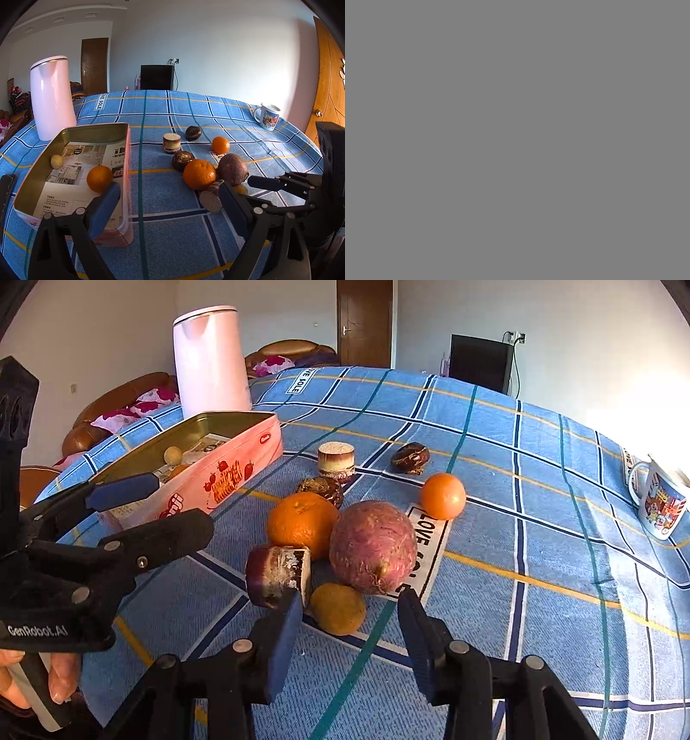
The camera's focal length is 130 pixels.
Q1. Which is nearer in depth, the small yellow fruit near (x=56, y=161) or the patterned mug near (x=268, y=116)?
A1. the small yellow fruit

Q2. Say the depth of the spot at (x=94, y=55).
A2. 282.1 centimetres

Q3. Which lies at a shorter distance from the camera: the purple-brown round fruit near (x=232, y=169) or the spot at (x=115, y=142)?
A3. the purple-brown round fruit near (x=232, y=169)

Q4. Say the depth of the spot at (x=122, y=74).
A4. 281.3 centimetres

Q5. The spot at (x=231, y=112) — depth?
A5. 46.6 centimetres

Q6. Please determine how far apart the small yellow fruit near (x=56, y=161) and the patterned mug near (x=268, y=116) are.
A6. 65.1 centimetres

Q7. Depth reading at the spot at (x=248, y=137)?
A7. 34.1 centimetres

